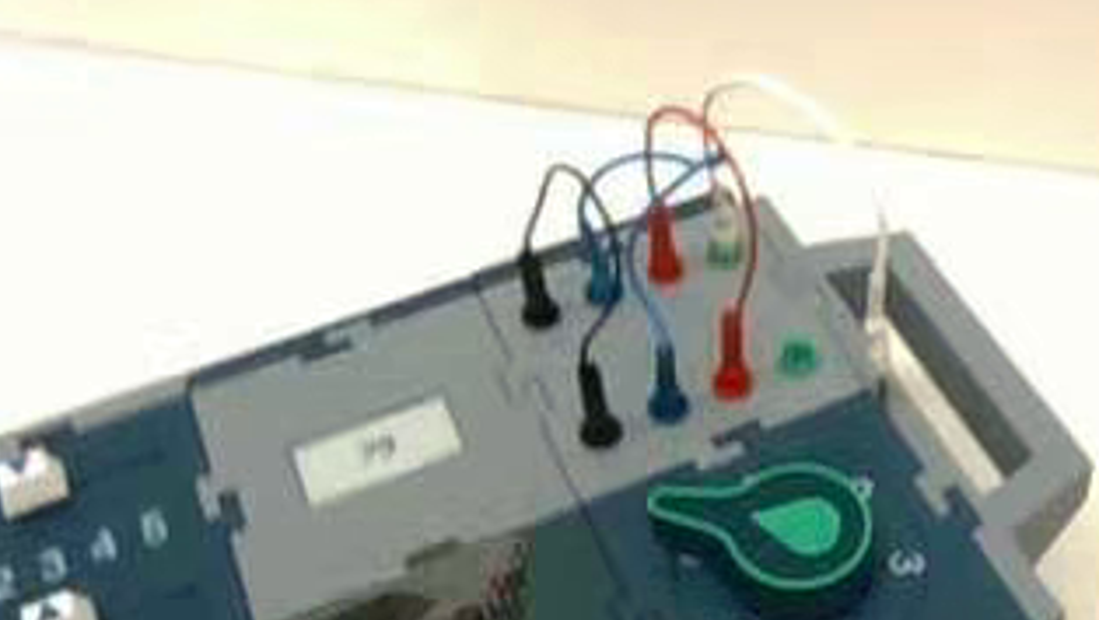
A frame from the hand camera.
> the green knob near x=771, y=527 how wide
A rough figure will do.
Approximately 2 inches.
